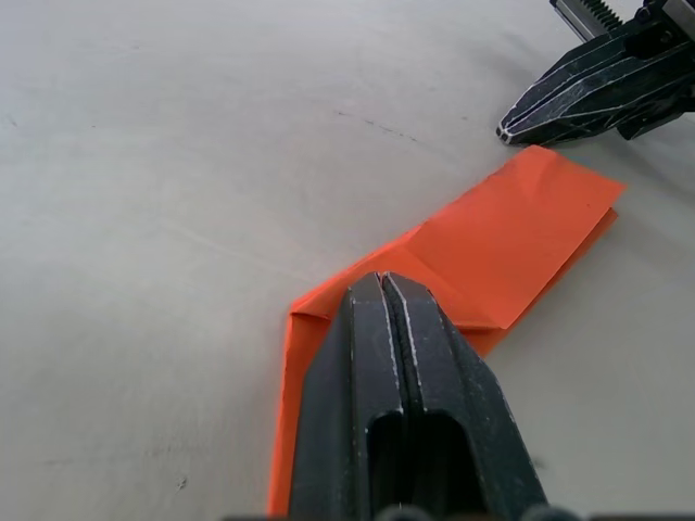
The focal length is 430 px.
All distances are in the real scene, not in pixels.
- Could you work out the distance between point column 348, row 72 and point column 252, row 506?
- 6 inches.
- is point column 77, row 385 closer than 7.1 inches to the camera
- Yes.
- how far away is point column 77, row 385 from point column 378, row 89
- 6 inches.
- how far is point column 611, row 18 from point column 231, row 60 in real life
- 6 inches.
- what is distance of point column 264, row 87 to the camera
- 6 inches.
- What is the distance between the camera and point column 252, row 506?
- 3 inches.
